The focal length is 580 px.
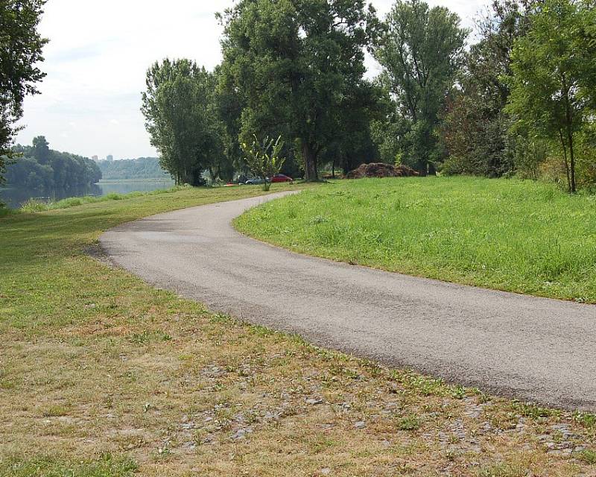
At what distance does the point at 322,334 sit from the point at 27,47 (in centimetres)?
2457

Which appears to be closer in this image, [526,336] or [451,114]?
[526,336]

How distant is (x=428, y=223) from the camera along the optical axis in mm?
15328

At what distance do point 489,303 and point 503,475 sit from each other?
4706 mm

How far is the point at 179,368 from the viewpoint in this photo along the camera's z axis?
609 cm

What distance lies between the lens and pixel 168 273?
11570 mm

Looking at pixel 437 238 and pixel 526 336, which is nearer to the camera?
pixel 526 336

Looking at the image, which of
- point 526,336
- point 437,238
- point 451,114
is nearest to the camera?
point 526,336

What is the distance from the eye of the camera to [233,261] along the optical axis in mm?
12695

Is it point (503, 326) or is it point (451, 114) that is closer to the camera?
point (503, 326)

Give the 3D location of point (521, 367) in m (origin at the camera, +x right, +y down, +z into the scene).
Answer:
(2.23, 1.28, 5.75)

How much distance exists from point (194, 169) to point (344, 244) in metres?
50.4

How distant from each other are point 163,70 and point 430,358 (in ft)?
198

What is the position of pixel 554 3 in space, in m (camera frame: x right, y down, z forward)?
(9.58, -8.77, 21.50)

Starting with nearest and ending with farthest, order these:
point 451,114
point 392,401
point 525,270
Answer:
point 392,401, point 525,270, point 451,114

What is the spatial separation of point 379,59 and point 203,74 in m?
19.8

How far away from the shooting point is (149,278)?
11180 mm

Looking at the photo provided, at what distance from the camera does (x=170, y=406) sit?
201 inches

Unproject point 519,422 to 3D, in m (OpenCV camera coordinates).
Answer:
(1.77, 1.48, 4.61)

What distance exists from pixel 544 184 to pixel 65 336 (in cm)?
2516

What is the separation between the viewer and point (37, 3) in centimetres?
2730

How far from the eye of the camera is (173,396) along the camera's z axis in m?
5.36

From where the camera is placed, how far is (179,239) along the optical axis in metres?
16.7
